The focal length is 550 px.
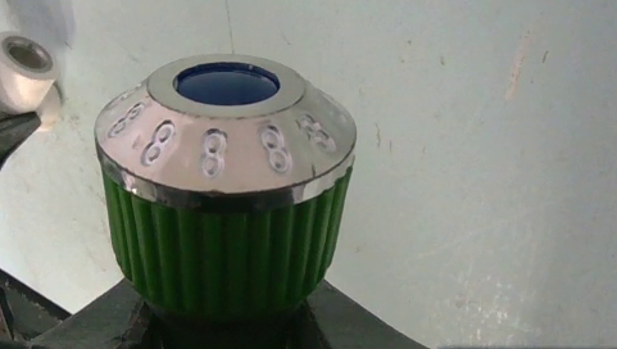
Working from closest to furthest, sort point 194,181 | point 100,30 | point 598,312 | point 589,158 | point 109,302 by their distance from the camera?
point 194,181 → point 109,302 → point 589,158 → point 598,312 → point 100,30

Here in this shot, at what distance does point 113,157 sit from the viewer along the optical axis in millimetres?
77

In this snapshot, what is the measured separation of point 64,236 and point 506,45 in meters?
0.334

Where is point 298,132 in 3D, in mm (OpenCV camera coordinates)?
(-2, -6, 81)

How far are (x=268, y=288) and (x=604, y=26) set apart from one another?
0.443 feet

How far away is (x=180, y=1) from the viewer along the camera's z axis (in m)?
0.242

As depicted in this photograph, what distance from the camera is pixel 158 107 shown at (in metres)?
0.080

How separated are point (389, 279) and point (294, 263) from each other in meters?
0.170

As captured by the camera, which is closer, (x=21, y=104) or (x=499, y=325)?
(x=499, y=325)

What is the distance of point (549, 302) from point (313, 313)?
151 millimetres

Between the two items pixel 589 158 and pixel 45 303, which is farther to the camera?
pixel 45 303

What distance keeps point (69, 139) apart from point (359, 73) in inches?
8.31

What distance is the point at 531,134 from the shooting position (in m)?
0.191

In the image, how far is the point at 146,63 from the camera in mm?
269

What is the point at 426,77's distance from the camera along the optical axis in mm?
200

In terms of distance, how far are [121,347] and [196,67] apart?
0.046m

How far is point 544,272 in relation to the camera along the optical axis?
21.0 cm

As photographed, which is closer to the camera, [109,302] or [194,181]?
[194,181]

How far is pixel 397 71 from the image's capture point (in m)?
0.205

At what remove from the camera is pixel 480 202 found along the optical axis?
21.1 centimetres

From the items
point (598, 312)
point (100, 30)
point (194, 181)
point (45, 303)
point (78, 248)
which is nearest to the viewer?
point (194, 181)

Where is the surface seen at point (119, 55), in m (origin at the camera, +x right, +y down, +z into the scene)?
(-0.098, -0.062, 0.276)

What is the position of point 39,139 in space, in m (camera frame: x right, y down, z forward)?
(-0.184, -0.024, 0.355)
